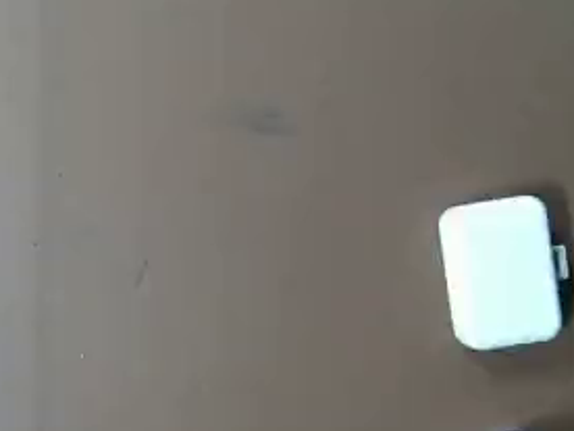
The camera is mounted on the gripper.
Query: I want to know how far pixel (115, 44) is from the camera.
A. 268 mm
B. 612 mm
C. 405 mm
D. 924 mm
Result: B.
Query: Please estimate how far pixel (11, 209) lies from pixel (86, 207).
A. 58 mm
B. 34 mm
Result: A.
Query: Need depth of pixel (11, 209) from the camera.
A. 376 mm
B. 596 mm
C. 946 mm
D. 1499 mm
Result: B.
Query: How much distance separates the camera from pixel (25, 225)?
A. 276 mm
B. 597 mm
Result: B.
